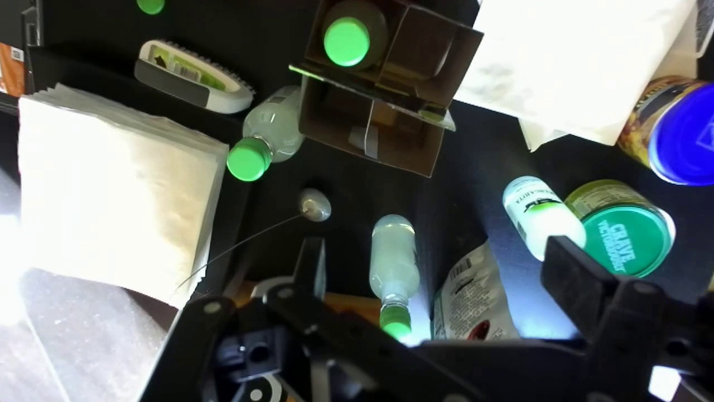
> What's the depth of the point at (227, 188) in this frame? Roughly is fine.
42 cm
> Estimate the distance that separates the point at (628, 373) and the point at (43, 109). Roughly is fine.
43 cm
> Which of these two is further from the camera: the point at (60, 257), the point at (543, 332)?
The point at (543, 332)
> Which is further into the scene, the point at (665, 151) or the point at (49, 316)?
The point at (49, 316)
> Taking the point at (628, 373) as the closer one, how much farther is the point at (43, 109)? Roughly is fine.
27 cm
